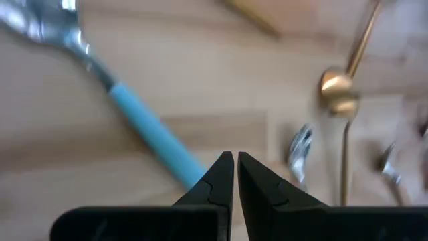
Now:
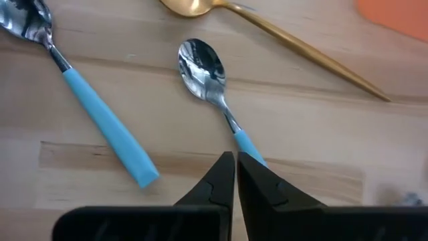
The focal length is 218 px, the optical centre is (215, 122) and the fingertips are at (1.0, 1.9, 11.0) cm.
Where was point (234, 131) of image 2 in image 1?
[109, 90]
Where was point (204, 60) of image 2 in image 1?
out of view
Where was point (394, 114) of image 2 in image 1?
[284, 51]
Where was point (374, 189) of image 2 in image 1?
[275, 132]
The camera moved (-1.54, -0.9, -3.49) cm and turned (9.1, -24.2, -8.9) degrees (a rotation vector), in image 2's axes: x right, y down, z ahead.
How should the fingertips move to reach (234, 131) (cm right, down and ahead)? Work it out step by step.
Match in image 1: (109, 90)
Lens distortion: small
Corrected for the turn = (109, 90) rotated by (-9.1, 24.2, 8.9) degrees = (212, 119)
Shift in x = 212 − 234 = -22 px
Pixels from centre = 212 − 215 = -3 px
Depth = (focal length × move right − pixels from centre × move ahead) / shift = (218 × (-1.54) − (-3) × (-3.49)) / (-22) = (-335.72 − 10.47) / (-22) = -346.19 / (-22) = 15.7 cm
Right of the camera = (x − centre x) × depth / focal length = (234 − 215) × 15.7 / 218 = 1.4 cm
Down from the camera = (y − centre y) × depth / focal length = (131 − 122) × 15.7 / 218 = 0.6 cm
Offset = (right, down, depth) − fingertips = (1.4, 0.6, 15.7) − (1.0, 1.9, 11.0) = (0.4, -1.3, 4.7) cm
Between the fingers? no
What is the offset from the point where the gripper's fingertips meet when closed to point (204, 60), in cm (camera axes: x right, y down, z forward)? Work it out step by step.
Match in image 1: out of view, so can't triangulate
Depth by eye ≈ 14.6 cm
Right of the camera = (x − centre x) × depth / focal length = (204 − 215) × 14.6 / 218 = -0.7 cm
Down from the camera = (y − centre y) × depth / focal length = (60 − 122) × 14.6 / 218 = -4.2 cm
Offset = (right, down, depth) − fingertips = (-0.7, -4.2, 14.6) − (1.0, 1.9, 11.0) = (-1.7, -6.1, 3.6) cm
Between the fingers? no
